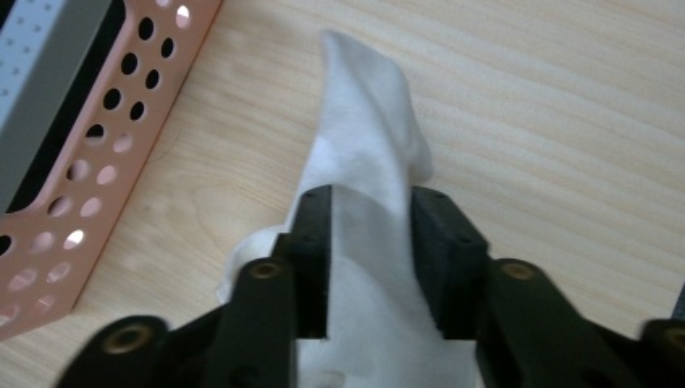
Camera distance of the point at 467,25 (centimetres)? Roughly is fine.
16 cm

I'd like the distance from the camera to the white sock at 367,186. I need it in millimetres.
116 mm

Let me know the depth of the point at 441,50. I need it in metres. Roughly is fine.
0.16 m

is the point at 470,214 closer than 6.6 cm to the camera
no

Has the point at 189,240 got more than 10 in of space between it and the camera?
no

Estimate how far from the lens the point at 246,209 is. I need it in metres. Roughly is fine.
0.17 m

